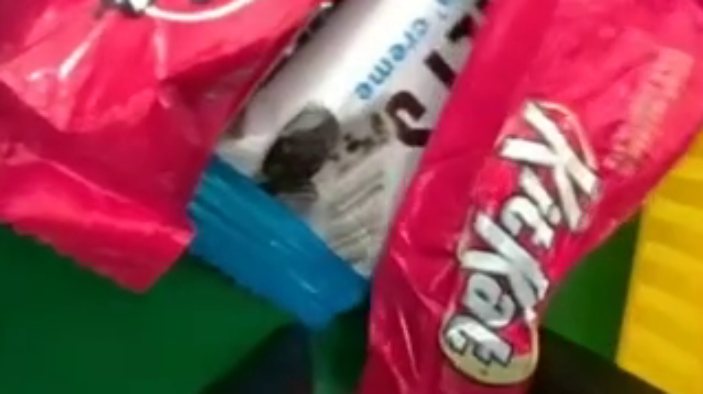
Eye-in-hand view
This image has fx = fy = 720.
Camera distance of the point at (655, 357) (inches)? Approx. 4.3 inches
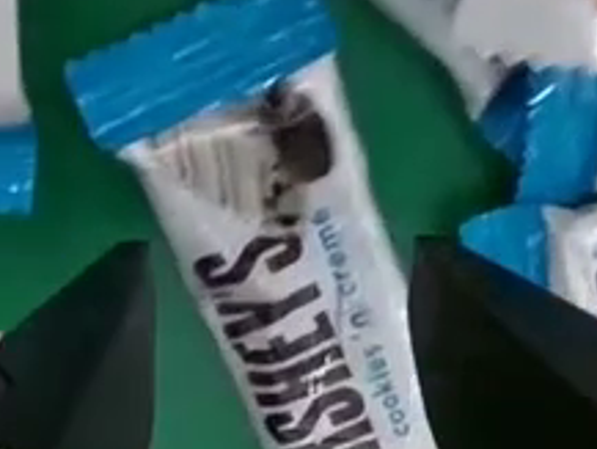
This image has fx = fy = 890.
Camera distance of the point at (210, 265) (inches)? Approx. 4.5 inches
